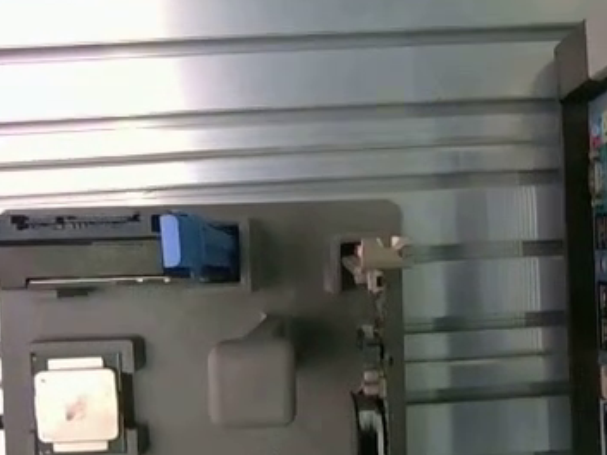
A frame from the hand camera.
Prompt: Find which of the tabletop near column 231, row 38 and the holder near column 255, row 383 lies farther from the camera.
Response: tabletop

Prompt: What's the distance to the point at column 245, row 340 from the camera position in millimetres?
Response: 235

Prompt: what is distance of the point at column 74, row 273 to the camera
Use millimetres.
Response: 221

Prompt: Compared with the point at column 42, row 232, is the point at column 258, row 12 closer to the camera? Answer yes or no.
Response: No.

Prompt: What's the 3D distance the point at column 487, row 452 to the holder near column 255, row 383 in millimetres?
Response: 198

Prompt: Could you estimate how far the point at column 277, row 127 is from the camera in millimetres?
Response: 380

